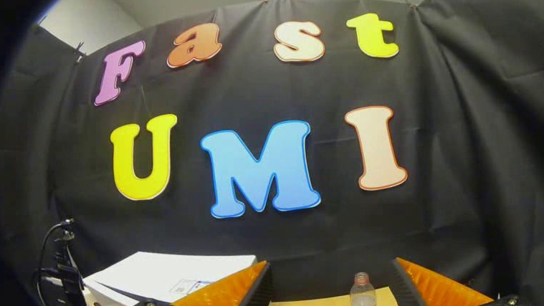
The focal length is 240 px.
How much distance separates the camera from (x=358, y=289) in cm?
38.4

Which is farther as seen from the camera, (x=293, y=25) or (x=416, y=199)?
(x=293, y=25)

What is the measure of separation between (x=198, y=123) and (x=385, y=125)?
613 mm

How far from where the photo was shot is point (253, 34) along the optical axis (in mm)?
782

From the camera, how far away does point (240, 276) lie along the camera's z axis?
0.420 feet

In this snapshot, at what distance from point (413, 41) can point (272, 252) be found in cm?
106.4

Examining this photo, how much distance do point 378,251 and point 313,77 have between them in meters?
0.694

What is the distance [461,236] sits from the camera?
54.5 cm

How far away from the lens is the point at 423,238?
0.595 meters

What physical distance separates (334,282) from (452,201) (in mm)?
511

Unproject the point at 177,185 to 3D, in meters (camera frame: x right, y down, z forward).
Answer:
(-0.317, 0.114, 0.706)

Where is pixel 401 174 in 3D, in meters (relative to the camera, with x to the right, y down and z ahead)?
(0.412, 0.076, 0.649)

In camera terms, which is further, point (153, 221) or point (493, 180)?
point (153, 221)

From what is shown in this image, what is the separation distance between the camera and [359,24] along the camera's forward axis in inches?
30.14

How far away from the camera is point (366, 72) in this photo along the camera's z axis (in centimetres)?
72.7

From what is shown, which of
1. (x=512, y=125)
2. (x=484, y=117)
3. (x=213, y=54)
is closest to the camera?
(x=512, y=125)

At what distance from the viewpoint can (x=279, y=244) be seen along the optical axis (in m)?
0.654

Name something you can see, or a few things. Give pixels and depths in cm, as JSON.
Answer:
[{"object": "bottle", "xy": [363, 303], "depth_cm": 36.7}]
